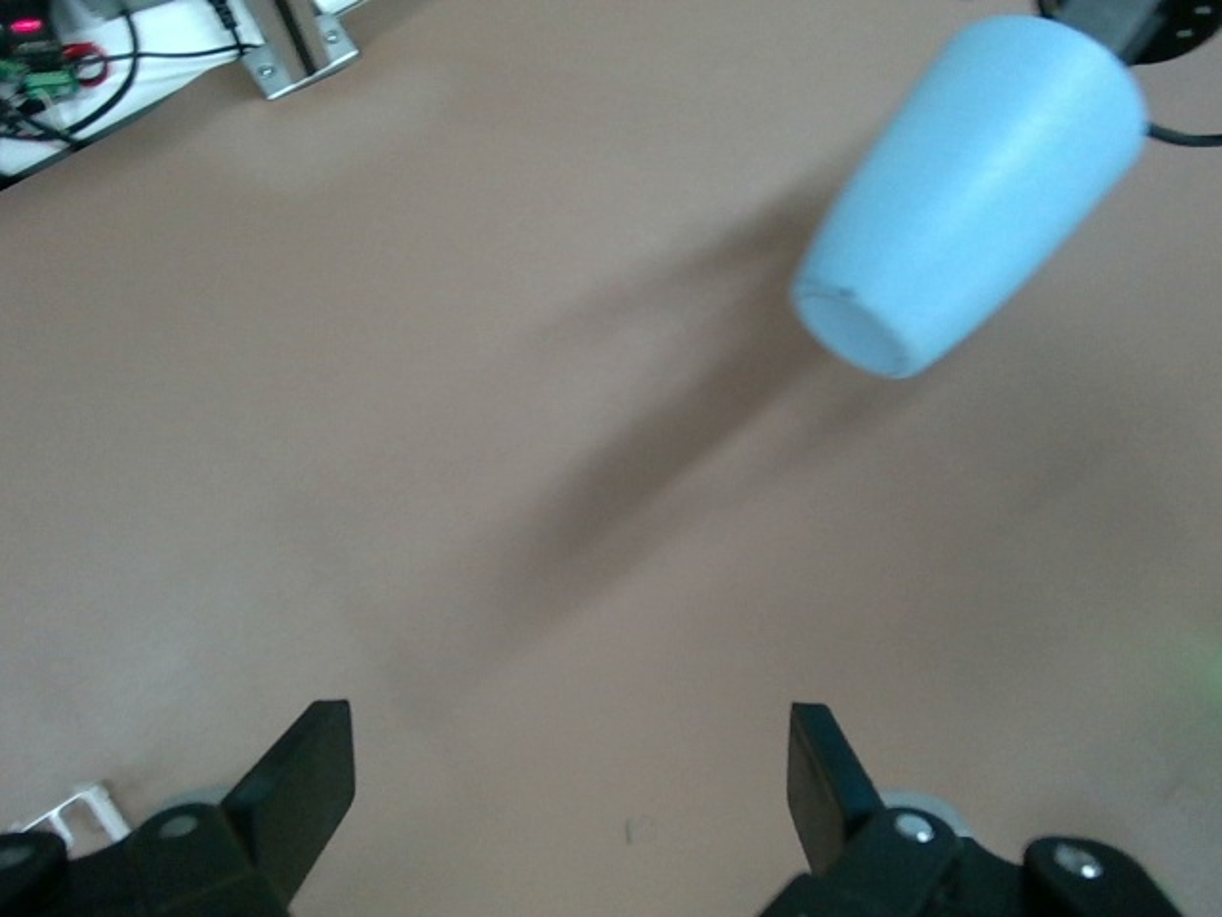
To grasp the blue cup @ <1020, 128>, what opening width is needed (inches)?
2.6 inches
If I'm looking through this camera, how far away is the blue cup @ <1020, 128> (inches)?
8.5 inches
